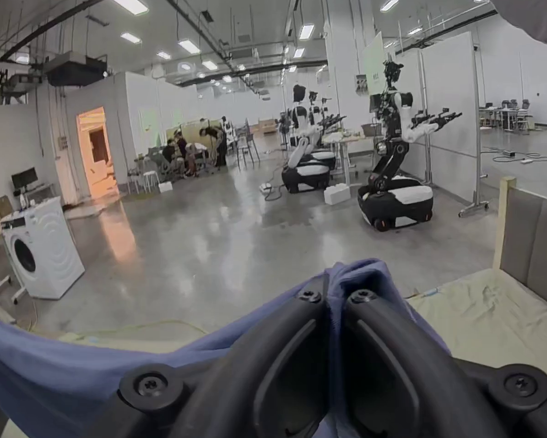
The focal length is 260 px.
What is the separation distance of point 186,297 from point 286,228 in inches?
51.57

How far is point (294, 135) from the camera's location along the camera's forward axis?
12.521 ft

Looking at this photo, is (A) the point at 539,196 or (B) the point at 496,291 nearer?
(A) the point at 539,196

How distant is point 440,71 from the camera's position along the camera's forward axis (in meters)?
2.059

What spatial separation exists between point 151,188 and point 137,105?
2.465 meters

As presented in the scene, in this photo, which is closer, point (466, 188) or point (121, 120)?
point (466, 188)

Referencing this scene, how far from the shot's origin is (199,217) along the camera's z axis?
374.1 cm

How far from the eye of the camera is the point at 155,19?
539.7 centimetres

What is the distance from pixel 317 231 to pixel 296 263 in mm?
586

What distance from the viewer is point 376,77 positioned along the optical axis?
3.140m

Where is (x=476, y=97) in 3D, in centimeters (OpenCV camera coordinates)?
(179.9, -105.3, 164.9)

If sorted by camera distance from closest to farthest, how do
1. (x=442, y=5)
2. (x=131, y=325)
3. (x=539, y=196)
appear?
(x=539, y=196), (x=131, y=325), (x=442, y=5)

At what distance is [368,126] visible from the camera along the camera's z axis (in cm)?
322.8

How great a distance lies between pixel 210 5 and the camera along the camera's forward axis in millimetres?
5888

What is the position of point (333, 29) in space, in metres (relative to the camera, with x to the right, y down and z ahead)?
(1.159, -4.264, 4.698)

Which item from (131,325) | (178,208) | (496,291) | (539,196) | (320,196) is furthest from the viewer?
(178,208)

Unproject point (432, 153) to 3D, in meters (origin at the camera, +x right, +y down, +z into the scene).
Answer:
(1.960, -0.779, 2.725)

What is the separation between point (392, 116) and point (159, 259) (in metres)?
2.720

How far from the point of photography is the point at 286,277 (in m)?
2.009

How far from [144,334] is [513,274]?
209.7 cm

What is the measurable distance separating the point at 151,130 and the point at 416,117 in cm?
702.2

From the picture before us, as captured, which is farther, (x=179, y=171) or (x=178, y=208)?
(x=179, y=171)

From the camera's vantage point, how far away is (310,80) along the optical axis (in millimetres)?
6799
